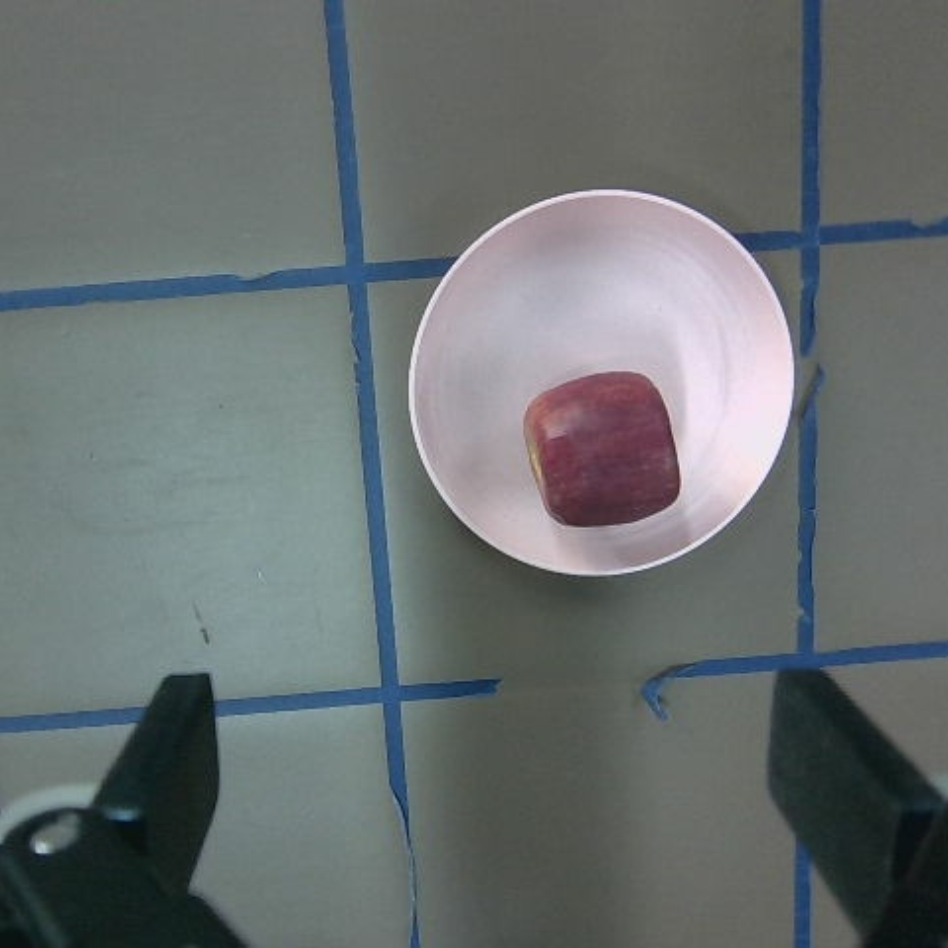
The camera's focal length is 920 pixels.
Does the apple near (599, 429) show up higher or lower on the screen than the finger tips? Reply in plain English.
In the picture, the apple near (599, 429) appears higher than the finger tips.
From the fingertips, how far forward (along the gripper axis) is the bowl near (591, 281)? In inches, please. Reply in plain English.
The fingertips would draw even with the bowl near (591, 281) after a forward move of 13.5 in.
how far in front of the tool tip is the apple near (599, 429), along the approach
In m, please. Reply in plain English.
For the fingertips to be even with the apple near (599, 429), the arm must advance 0.272 m.
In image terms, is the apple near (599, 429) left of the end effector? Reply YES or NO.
NO
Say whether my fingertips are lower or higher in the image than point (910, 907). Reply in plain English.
The fingertips are higher in the image.
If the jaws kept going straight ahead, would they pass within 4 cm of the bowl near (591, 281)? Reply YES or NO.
NO
